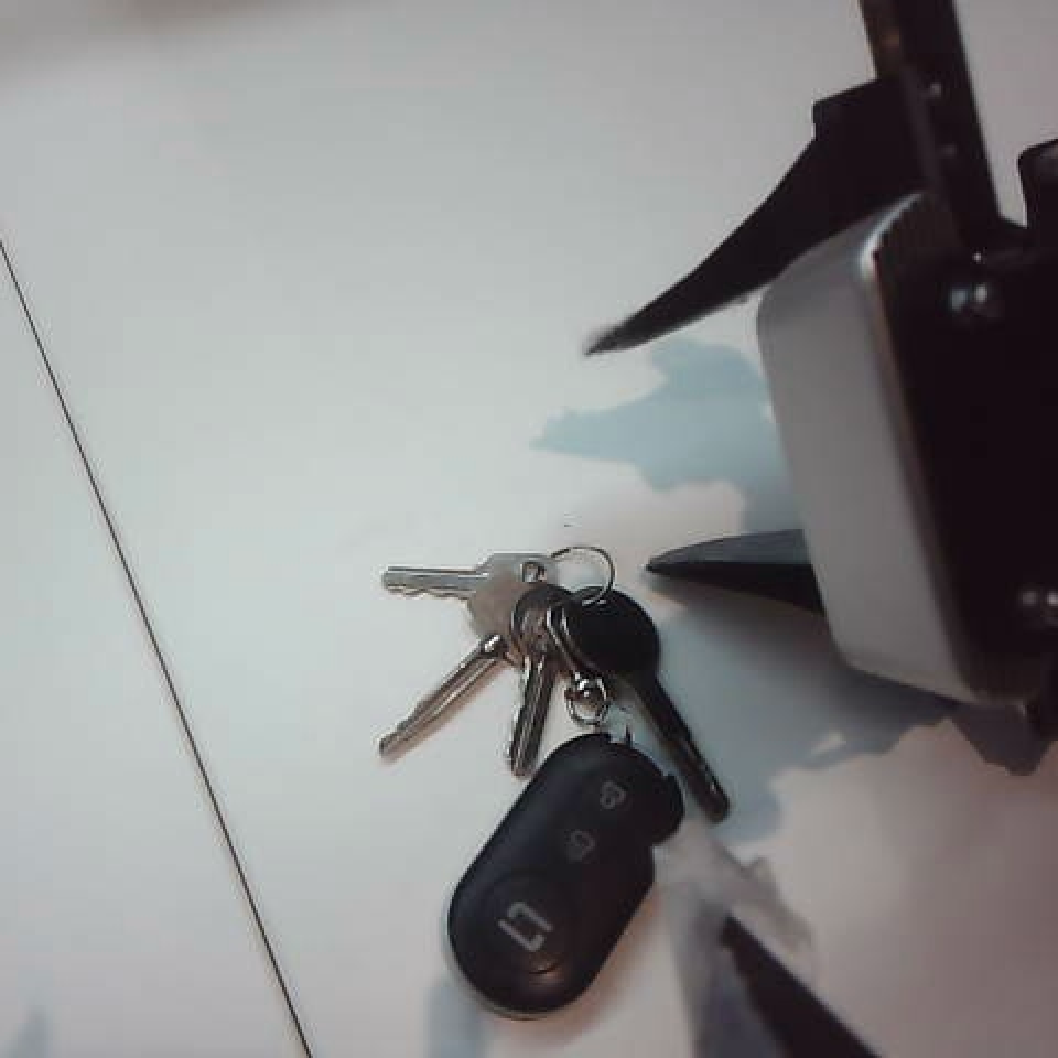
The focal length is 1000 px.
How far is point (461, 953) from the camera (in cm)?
22.3
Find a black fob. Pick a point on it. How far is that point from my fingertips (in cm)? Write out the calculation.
Where the fingertips would meet: pixel (291, 932), depth ≈ 9.5 cm
Black fob: pixel (558, 895), depth ≈ 22.3 cm
Ahead = object depth - fingertip depth = 22.3 - 9.5 = 12.8 cm
Right of the fingertips ≈ 4.7 cm
Down from the fingertips ≈ 4.3 cm
Total distance = sqrt(ahead^2 + right^2 + down^2) = sqrt(12.8^2 + 4.7^2 + 4.3^2) = 14.3 cm
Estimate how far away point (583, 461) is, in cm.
30.8
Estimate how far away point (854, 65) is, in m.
0.411
